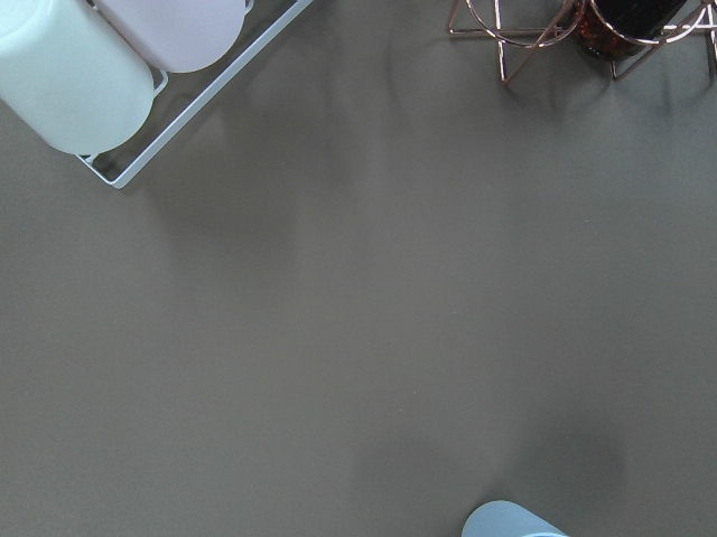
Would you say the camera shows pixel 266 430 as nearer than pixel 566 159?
Yes

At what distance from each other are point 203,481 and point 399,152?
0.28 metres

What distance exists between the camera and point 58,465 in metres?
0.36

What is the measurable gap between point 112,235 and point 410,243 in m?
0.22

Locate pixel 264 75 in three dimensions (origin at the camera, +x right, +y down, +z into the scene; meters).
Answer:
(-0.072, -0.150, 0.397)

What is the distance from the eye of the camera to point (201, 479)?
0.37 meters

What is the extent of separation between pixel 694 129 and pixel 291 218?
1.067 ft

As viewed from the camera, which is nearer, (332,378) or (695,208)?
(332,378)

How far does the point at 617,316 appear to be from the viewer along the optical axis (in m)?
0.40

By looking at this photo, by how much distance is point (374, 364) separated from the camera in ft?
1.25

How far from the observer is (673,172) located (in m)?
0.41

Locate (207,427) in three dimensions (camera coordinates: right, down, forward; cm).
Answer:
(-10.8, 11.2, 37.2)

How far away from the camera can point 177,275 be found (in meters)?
0.38

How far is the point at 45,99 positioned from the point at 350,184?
202 millimetres

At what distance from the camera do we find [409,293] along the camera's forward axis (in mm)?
388

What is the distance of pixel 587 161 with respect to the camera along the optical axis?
40.5 cm

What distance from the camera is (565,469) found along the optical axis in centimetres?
38.3

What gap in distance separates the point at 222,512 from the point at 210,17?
0.32m

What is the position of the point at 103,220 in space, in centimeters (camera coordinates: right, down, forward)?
(-18.7, -3.7, 38.1)

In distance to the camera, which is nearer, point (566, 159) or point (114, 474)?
point (114, 474)

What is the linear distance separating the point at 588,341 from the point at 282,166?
0.27 m
